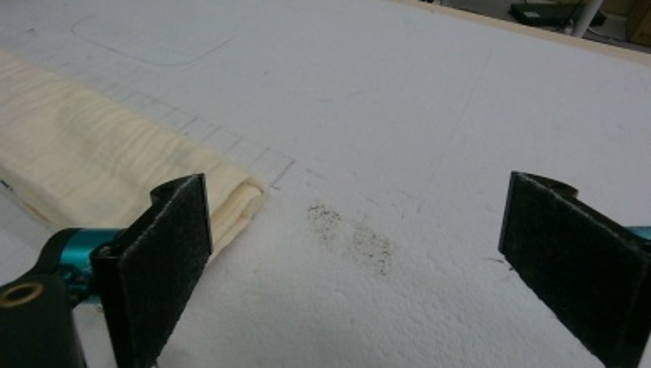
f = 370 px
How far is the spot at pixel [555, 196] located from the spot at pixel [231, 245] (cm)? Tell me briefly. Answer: Roughly 13.9cm in a straight line.
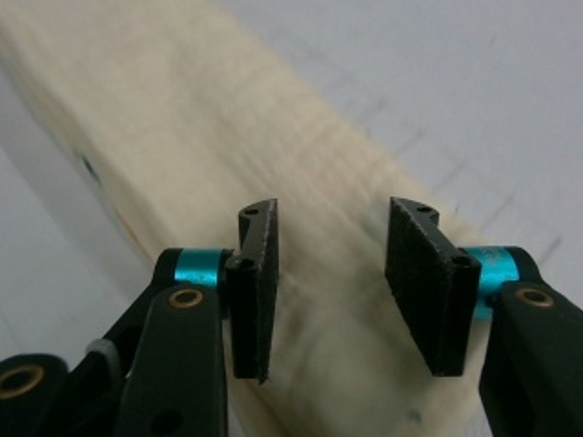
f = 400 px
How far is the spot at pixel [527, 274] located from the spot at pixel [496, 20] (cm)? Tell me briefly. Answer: Roughly 16.1cm in a straight line.
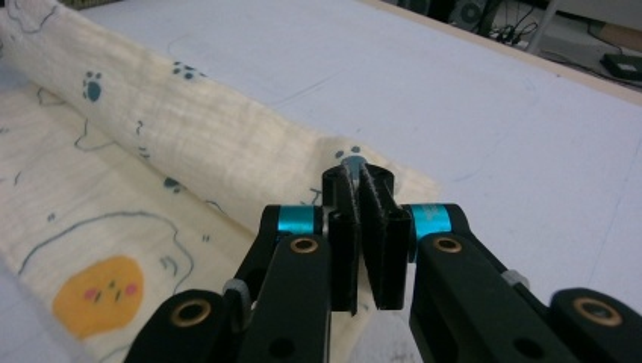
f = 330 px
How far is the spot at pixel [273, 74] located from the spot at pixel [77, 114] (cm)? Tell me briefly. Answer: Roughly 14.1cm in a straight line.
